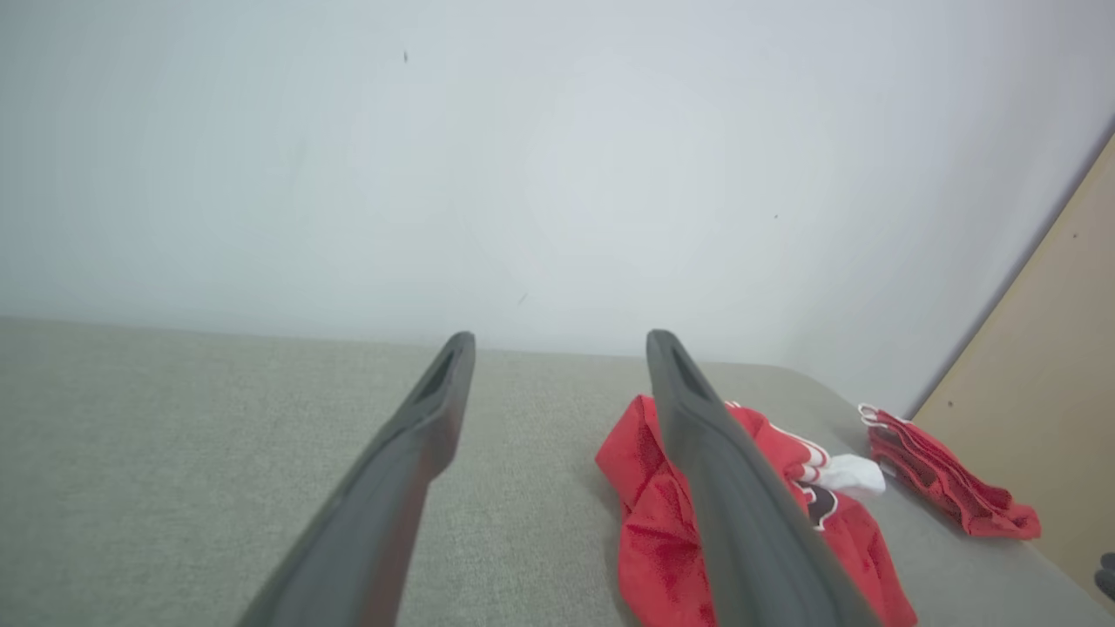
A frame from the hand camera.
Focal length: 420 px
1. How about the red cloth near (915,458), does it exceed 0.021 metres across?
Yes
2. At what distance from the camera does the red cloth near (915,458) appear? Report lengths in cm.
40.7 centimetres
